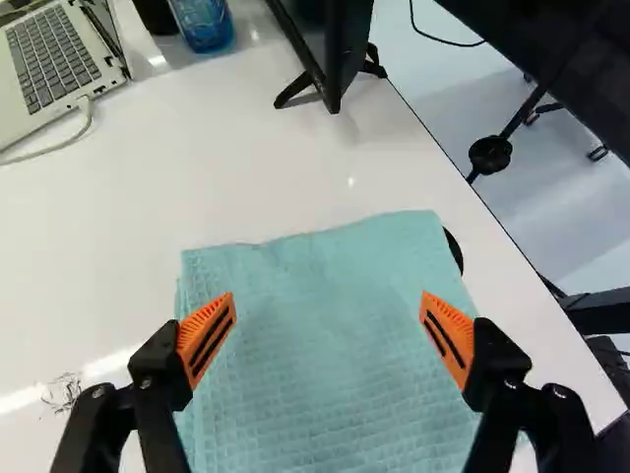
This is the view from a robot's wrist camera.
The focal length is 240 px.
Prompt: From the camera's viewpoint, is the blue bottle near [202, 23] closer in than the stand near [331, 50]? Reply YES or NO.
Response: NO

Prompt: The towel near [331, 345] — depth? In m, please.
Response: 0.189 metres

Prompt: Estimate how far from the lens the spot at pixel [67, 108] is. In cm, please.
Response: 28.6 centimetres

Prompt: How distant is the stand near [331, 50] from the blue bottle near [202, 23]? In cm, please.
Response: 24.6 centimetres

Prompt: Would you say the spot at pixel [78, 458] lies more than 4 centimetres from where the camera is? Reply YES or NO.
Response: YES

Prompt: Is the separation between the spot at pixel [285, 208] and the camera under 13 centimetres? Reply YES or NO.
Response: NO

